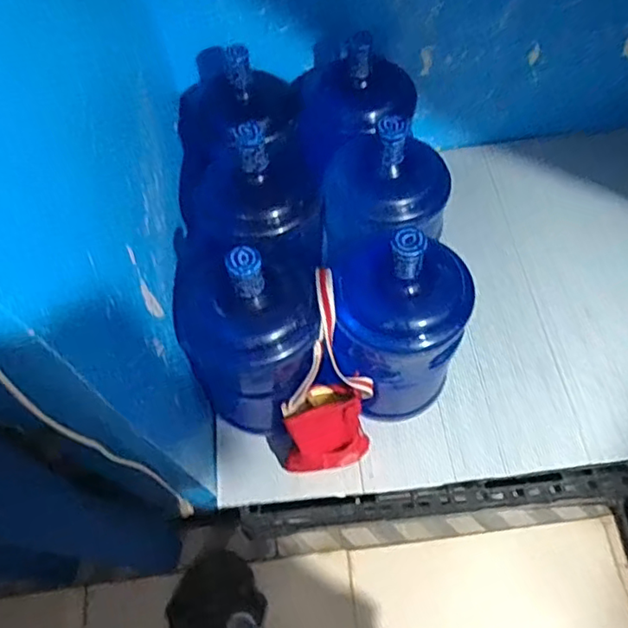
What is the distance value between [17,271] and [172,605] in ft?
3.300

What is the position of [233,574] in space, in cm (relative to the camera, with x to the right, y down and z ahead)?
(-17.1, 55.7, 125.7)

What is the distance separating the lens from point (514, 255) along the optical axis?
1437 millimetres

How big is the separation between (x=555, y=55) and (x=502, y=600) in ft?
4.145

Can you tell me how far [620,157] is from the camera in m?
1.548

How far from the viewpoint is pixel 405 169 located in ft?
3.668

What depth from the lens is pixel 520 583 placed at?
1303 millimetres

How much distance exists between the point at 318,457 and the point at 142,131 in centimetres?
66.2

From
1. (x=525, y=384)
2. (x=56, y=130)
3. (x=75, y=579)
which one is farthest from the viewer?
(x=525, y=384)

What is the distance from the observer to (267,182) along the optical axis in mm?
1127

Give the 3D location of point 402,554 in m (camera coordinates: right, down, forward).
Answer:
(0.198, 0.539, 1.318)

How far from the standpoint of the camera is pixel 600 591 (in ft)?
4.188

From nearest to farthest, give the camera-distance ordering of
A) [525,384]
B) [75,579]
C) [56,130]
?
[56,130]
[75,579]
[525,384]

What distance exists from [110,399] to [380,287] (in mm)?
496

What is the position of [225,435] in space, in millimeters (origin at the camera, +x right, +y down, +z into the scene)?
(-184, 253, 1224)

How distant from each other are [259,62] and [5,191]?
3.271 ft

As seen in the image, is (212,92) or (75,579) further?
(212,92)

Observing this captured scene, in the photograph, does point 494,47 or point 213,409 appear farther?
point 494,47

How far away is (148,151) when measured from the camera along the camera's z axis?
1.014 m

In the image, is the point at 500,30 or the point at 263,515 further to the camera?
the point at 500,30

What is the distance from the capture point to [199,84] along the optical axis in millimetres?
1341

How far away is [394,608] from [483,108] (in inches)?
47.92

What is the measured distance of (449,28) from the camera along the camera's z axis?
52.82 inches
